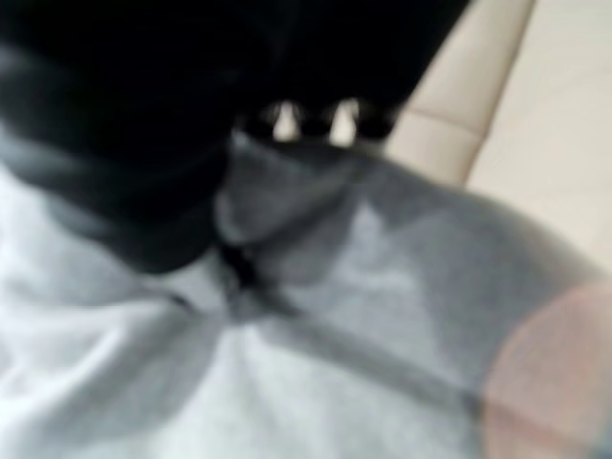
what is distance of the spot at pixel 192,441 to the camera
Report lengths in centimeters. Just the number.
8.6
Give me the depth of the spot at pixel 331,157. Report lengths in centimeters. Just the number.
9.2
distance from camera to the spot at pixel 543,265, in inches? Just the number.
3.3
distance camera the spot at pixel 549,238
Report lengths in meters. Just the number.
0.087
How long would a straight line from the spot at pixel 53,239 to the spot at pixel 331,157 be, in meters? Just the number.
0.086
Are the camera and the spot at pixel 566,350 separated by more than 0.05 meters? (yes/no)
yes
